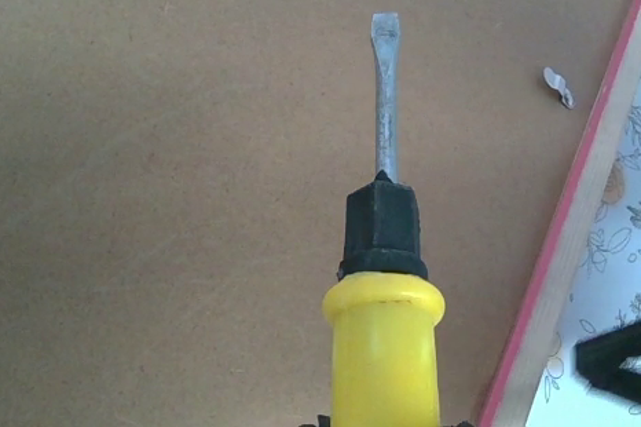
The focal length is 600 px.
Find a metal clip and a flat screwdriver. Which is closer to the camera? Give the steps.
Metal clip: pixel (559, 86), depth ≈ 26.5 cm
Flat screwdriver: pixel (383, 382), depth ≈ 8.2 cm
Comparison: 8.2 < 26.5
Closer: flat screwdriver
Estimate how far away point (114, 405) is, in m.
0.156
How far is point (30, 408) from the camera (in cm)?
14.7
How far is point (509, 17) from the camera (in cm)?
26.3
